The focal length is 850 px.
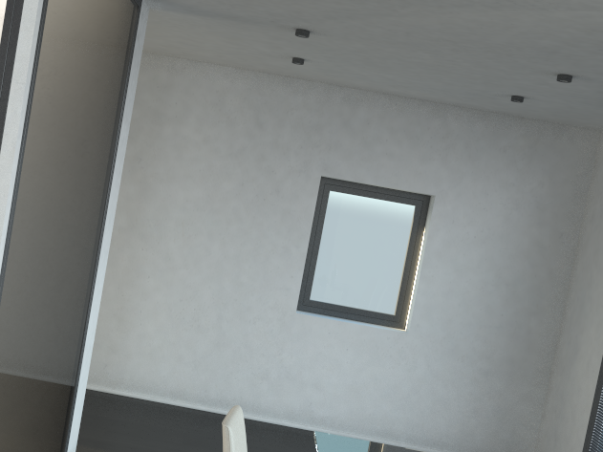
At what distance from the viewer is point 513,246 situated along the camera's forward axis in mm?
6731

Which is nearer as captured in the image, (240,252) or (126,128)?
(126,128)

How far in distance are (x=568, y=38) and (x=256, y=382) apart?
12.3 feet

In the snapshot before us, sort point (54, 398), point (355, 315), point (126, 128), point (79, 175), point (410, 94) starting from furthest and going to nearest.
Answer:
point (355, 315) → point (410, 94) → point (126, 128) → point (54, 398) → point (79, 175)

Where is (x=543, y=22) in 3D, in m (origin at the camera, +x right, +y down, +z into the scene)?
(1.05, -0.89, 3.84)

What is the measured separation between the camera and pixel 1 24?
288 cm

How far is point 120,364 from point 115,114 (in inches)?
110

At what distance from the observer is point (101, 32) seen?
153 inches

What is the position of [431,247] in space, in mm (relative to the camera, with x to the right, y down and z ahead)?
(1010, 167, 6711)

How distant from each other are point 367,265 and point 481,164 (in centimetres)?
118

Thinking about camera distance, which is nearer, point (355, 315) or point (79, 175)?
point (79, 175)

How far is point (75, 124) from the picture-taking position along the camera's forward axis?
145 inches

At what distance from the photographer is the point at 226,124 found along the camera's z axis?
6638mm

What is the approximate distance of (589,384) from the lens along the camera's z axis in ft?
19.6

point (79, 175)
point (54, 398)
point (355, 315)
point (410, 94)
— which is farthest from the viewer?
point (355, 315)

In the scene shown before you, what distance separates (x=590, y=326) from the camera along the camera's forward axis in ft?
20.3

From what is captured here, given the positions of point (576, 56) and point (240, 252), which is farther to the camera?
point (240, 252)

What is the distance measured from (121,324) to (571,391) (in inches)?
135

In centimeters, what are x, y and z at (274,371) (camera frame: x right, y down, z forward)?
(-21, 116, 670)

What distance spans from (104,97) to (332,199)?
9.90 feet

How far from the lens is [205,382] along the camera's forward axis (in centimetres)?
669

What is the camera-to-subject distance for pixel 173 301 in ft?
21.8

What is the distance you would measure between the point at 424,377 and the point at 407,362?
0.60ft
